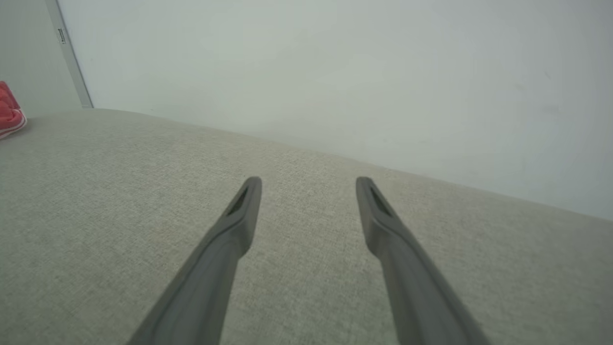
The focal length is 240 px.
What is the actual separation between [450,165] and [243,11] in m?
0.508

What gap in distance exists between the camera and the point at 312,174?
259 millimetres

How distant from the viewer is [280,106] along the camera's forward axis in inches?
21.06

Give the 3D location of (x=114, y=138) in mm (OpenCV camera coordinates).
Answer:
(-267, -48, 326)

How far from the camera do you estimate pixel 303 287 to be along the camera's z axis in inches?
5.42

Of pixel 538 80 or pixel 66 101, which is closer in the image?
pixel 538 80

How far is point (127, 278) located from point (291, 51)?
45.7cm

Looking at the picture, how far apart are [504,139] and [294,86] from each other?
1.291 feet

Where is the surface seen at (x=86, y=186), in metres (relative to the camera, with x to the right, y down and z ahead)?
(-0.204, 0.013, 0.215)

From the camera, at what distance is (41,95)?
71.6cm

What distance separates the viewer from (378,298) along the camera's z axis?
0.134 metres

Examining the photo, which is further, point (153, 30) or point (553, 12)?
point (153, 30)

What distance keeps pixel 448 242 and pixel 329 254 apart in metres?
0.092

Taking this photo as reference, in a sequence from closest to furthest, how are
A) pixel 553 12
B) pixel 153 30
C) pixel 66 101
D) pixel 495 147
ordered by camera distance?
pixel 553 12 → pixel 495 147 → pixel 153 30 → pixel 66 101

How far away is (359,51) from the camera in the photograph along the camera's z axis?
1.379 feet

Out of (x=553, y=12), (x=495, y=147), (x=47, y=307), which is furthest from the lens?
(x=495, y=147)

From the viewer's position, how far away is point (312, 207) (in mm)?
204

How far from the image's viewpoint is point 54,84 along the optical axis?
73.9 centimetres

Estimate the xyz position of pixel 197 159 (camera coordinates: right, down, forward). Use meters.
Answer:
(-0.126, -0.015, 0.275)

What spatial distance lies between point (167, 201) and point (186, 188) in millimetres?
22

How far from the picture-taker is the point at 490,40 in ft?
1.122

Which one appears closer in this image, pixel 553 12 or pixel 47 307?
pixel 47 307
